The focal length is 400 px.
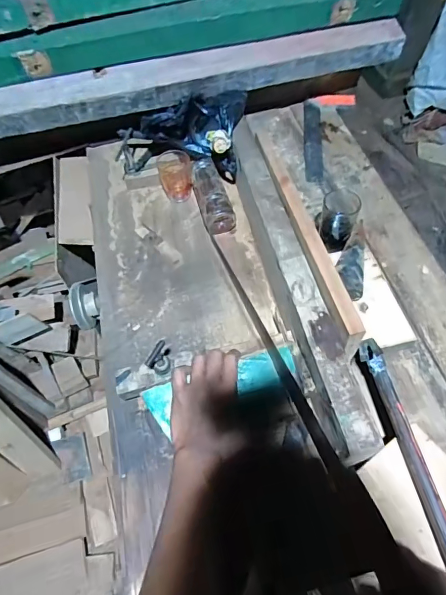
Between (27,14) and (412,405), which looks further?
(27,14)

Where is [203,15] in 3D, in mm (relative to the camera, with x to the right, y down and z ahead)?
(-42, -586, 830)

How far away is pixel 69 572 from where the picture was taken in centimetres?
118.7

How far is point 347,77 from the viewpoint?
39.33 inches

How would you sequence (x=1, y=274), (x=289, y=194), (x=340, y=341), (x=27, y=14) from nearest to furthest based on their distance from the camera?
1. (x=340, y=341)
2. (x=289, y=194)
3. (x=27, y=14)
4. (x=1, y=274)

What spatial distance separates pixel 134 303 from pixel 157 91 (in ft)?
1.47

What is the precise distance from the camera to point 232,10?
0.85m

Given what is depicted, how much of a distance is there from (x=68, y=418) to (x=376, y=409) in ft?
3.53

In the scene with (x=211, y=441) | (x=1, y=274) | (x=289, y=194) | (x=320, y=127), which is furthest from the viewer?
(x=1, y=274)

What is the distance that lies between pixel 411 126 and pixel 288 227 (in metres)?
1.80

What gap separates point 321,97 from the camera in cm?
101.8

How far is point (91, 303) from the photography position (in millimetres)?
771

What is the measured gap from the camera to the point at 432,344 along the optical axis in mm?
646

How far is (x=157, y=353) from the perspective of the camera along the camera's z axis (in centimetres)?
56.8

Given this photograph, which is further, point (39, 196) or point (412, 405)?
point (39, 196)

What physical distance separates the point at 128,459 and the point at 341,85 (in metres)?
1.00

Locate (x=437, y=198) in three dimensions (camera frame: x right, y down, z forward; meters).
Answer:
(0.985, -0.453, 1.830)

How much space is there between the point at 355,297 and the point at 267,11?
24.58 inches

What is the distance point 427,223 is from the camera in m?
1.77

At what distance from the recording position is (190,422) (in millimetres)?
514

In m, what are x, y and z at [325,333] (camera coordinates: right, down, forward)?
(0.143, 0.050, 0.554)

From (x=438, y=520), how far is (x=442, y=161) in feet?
6.50

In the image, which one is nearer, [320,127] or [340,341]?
[340,341]
